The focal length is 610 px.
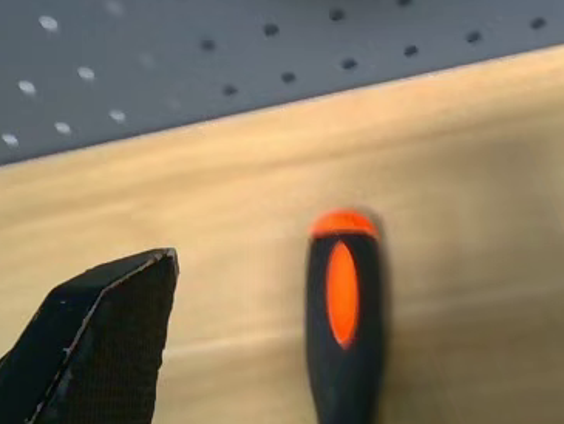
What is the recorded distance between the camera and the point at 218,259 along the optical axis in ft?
0.77

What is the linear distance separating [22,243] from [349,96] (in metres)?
0.15

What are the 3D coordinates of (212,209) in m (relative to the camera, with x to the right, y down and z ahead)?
(-0.028, 0.000, 0.248)

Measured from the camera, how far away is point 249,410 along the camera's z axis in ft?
0.66

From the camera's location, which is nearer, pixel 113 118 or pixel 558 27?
pixel 558 27

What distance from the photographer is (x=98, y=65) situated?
250mm

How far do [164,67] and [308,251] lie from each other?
10.1cm

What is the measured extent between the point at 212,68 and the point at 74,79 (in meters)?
0.06

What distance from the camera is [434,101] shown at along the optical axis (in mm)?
247

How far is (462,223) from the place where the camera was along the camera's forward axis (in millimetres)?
216

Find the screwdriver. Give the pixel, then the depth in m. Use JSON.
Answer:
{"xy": [345, 362], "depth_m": 0.185}

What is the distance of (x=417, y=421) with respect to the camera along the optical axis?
0.610 ft

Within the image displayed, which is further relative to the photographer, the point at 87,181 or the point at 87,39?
the point at 87,181

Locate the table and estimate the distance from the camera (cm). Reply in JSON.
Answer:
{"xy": [530, 229], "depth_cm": 20.7}

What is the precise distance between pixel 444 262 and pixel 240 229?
3.12 inches

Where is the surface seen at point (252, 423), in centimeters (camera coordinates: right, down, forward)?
(-1.0, 6.9, 19.9)

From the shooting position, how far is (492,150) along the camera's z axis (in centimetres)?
22.8

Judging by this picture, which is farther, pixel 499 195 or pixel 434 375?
pixel 499 195

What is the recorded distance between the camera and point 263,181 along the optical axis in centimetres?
24.9
